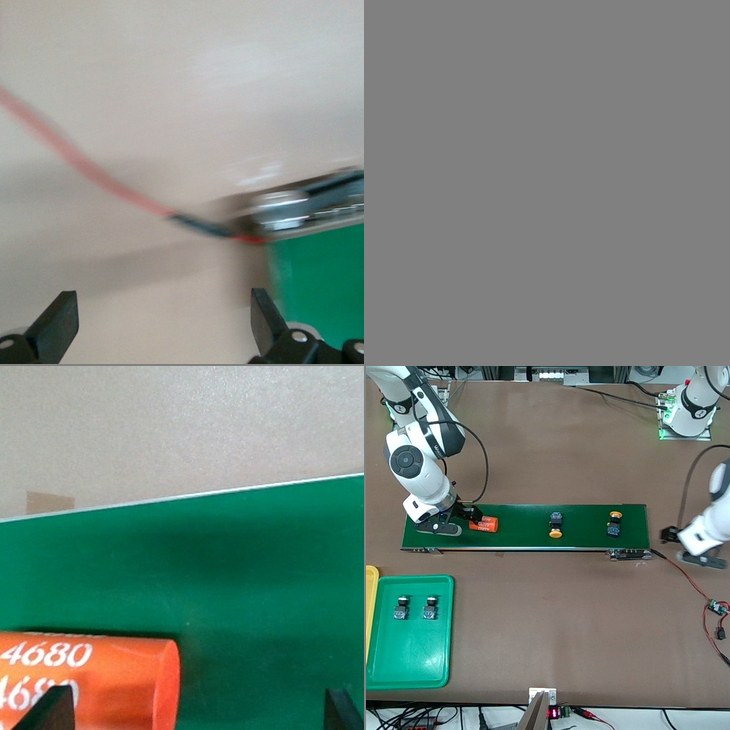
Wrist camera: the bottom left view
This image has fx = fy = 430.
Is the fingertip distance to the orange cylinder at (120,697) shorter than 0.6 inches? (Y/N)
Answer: N
